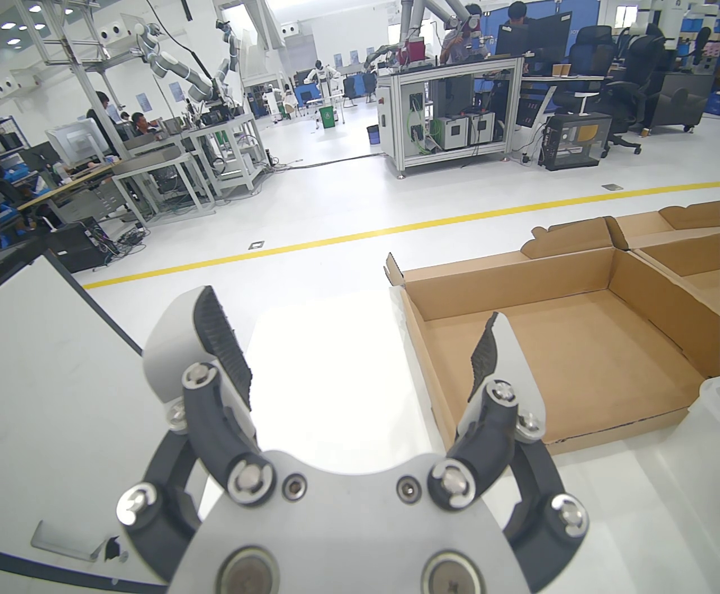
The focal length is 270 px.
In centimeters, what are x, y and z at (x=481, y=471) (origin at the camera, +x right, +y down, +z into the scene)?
(3.1, 4.0, 6.2)

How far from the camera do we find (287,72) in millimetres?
5781

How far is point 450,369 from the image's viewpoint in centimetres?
33.4

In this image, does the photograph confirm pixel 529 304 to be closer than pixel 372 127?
Yes

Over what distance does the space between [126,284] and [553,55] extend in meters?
4.217

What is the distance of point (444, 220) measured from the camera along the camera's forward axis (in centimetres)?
207.9

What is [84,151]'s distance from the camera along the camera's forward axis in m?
2.904

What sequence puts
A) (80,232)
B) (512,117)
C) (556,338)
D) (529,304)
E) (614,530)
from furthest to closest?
(512,117) → (80,232) → (529,304) → (556,338) → (614,530)

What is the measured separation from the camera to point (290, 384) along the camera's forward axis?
0.362 meters

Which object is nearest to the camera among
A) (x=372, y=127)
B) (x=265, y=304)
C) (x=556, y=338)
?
(x=556, y=338)

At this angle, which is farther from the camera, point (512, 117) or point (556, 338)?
point (512, 117)

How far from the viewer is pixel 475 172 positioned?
268.2 cm

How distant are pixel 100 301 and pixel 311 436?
2.668 metres

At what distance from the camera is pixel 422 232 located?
200.9 cm

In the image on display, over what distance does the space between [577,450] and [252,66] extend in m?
6.372

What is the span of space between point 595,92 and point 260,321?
367.5 cm

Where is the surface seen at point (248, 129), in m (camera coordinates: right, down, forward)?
(-1.529, -2.535, 3.882)

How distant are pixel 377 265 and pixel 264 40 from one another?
547.1 centimetres

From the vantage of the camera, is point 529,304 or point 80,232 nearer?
point 529,304

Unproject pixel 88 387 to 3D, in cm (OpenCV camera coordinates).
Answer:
(-43.0, 14.2, 41.3)

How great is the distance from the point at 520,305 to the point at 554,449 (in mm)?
223

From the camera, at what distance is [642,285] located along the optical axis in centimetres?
32.9

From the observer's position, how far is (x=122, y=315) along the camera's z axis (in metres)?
1.875
